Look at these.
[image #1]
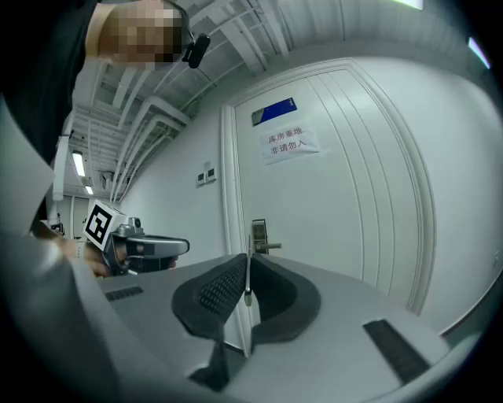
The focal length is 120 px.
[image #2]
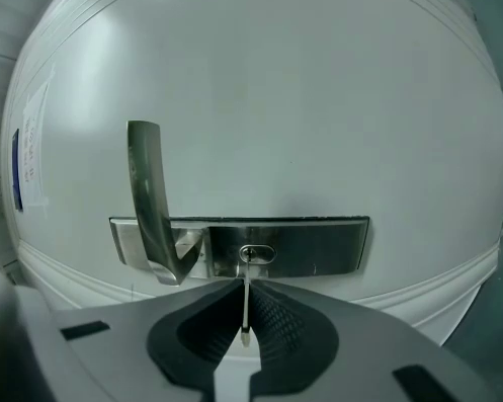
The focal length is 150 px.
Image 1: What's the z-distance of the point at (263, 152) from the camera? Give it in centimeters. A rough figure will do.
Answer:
66 cm
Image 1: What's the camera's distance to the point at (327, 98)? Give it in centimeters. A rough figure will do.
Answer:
50 cm
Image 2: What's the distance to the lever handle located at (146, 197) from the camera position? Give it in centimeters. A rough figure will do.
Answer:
10 cm
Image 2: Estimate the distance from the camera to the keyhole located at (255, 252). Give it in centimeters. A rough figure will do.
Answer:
16 cm
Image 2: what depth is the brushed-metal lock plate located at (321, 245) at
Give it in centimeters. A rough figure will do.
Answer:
15 cm
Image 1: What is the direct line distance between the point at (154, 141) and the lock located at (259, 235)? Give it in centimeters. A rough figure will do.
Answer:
179 cm
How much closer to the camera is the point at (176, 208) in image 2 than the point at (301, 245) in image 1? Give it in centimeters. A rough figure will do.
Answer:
36 cm
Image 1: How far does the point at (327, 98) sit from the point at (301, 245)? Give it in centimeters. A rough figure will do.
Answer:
84 cm
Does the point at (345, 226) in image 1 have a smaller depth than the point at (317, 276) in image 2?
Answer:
no
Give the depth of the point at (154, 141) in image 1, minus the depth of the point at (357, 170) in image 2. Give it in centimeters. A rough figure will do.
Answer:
111 cm
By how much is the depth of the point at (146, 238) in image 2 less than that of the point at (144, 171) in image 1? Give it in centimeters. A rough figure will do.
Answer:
163 cm
